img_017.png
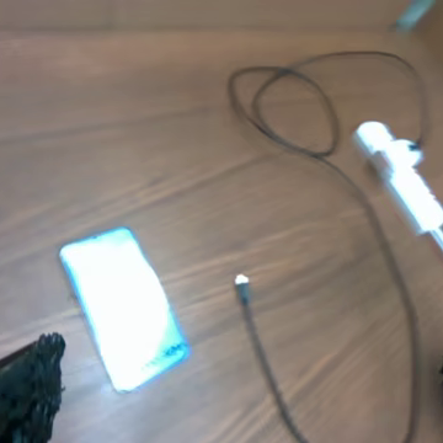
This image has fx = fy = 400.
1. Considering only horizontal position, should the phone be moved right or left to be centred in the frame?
right
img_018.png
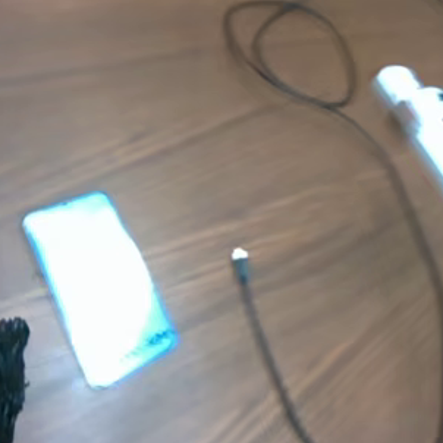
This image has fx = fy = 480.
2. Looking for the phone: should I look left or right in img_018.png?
left
